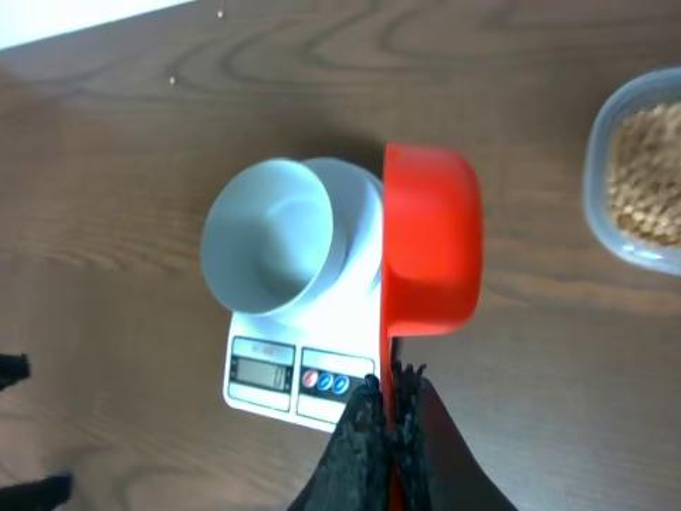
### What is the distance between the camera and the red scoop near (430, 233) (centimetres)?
That's 9.7 centimetres.

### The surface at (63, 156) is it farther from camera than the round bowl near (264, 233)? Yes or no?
yes

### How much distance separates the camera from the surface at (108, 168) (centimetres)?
It's 60.1 centimetres away.

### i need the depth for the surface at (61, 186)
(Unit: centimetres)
The surface at (61, 186) sits about 64.3 centimetres away.

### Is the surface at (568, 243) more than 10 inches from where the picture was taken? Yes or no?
yes

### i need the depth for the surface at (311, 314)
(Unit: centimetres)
Looks like 36.8 centimetres.

